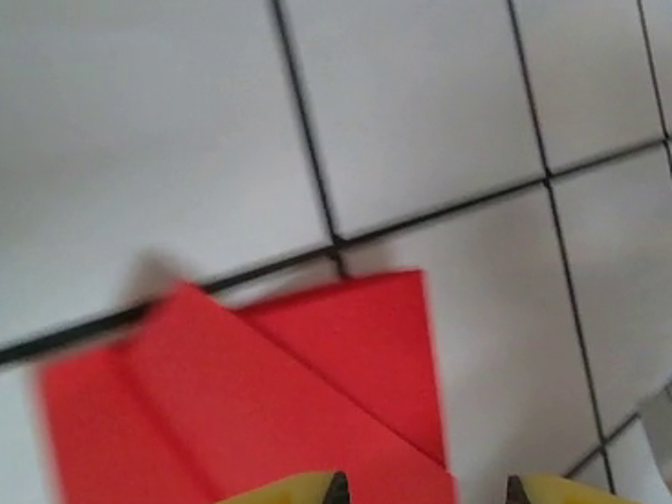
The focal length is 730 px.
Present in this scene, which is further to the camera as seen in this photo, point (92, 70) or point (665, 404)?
point (665, 404)

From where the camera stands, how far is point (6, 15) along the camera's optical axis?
13.9 cm

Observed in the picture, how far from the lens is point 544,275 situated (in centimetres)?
24.1

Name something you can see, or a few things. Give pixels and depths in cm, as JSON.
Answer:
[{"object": "layered red paper", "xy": [257, 404], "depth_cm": 16.0}]

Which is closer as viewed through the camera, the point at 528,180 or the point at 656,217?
the point at 528,180

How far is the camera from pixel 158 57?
15.8 centimetres

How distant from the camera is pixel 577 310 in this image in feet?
0.830

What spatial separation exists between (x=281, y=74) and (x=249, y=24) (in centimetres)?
1.3

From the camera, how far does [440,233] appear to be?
210 millimetres

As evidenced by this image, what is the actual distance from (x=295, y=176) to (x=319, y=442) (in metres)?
0.063

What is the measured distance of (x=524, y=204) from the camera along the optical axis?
0.778ft

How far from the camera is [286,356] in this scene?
163mm

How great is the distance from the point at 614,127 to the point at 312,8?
15.1cm

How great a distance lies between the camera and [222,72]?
0.549ft

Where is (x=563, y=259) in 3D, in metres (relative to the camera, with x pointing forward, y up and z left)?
(0.250, -0.003, -0.081)

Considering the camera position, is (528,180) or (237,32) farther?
(528,180)

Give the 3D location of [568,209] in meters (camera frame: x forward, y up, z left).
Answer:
(0.253, 0.015, -0.084)

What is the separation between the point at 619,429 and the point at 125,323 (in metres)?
0.196
